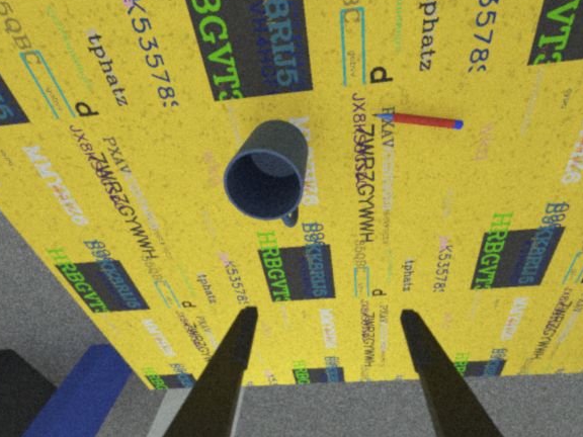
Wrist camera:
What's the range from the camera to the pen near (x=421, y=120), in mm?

Depth: 314 mm.

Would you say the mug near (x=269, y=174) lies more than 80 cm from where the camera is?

no

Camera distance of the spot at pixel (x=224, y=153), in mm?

Approximately 377 mm.

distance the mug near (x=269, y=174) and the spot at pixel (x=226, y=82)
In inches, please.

Just about 4.8 in.

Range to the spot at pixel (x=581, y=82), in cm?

Around 28.0 cm.

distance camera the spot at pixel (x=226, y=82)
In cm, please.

It's 32.7 cm away.

